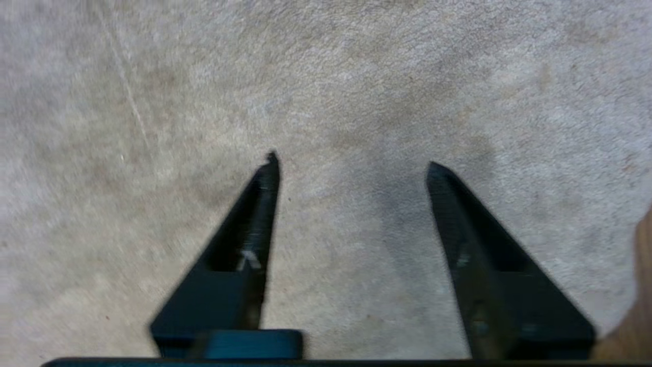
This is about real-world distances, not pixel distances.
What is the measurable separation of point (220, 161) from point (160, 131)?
0.063 meters

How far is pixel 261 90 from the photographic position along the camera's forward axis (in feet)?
1.032

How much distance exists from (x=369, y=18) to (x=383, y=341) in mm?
403

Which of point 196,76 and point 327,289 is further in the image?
point 327,289

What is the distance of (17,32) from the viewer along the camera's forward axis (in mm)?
277

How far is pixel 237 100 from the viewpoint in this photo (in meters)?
0.315

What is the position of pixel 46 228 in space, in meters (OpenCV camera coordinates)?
(-0.299, 0.050, 0.337)

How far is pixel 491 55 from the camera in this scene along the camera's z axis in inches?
13.02

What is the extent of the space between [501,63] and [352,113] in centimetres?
16.5

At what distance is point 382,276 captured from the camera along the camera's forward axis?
405 millimetres

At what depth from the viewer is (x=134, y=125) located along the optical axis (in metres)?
0.313

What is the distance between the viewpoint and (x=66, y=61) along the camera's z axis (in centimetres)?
28.8

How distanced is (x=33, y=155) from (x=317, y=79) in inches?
11.38

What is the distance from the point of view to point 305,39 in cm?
30.5

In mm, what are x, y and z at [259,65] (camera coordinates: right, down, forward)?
(-64, -110, 307)

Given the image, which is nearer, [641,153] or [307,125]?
[307,125]

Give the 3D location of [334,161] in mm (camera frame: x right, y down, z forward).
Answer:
(8, -22, 346)

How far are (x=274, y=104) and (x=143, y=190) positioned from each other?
0.164 metres

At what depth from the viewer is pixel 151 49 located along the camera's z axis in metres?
0.293

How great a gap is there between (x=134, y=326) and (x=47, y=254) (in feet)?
0.425
